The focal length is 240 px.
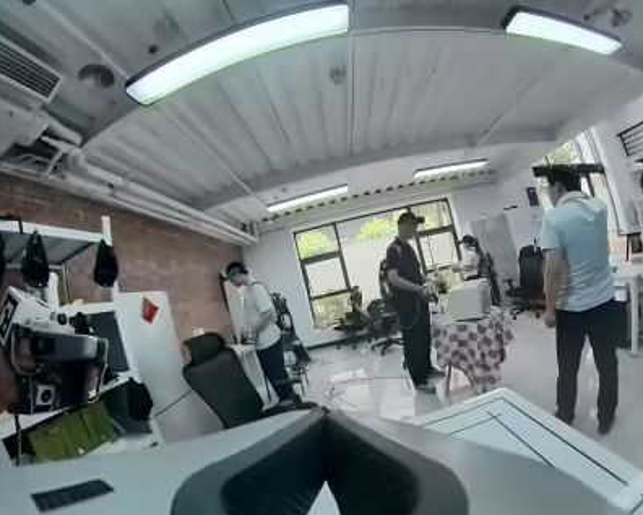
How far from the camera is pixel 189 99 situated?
1.709 metres

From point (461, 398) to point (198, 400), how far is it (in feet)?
7.604

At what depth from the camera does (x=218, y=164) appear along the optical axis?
2761 millimetres

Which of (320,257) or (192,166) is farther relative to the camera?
(320,257)

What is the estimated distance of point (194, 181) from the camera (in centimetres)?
291.6

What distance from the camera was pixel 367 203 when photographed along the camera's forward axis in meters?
4.655

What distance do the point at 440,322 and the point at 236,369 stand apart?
5.670ft

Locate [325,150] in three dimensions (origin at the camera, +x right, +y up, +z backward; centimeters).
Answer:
(5.0, 136.5, -304.3)

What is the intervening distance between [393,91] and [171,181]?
2.681 meters

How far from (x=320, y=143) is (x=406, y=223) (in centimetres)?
143.4

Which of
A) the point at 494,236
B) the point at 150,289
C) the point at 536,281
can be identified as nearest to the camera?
the point at 150,289

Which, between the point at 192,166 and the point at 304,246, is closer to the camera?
the point at 192,166

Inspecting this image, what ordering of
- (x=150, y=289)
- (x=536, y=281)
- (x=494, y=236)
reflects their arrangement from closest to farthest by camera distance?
(x=150, y=289), (x=536, y=281), (x=494, y=236)

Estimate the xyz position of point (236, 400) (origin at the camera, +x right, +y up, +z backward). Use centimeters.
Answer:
(-59.3, -97.0, -146.8)

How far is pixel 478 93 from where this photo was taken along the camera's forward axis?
2.227 meters

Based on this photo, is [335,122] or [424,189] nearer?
[335,122]

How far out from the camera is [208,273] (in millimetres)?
3551

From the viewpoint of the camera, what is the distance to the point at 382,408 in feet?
7.039

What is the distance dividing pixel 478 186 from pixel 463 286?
12.734 feet

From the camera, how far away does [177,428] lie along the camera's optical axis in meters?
1.385

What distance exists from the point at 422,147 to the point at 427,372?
288.1 cm

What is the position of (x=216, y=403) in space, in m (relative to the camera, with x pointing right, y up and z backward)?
(-0.667, -0.905, -1.315)

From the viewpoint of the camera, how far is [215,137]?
7.425ft
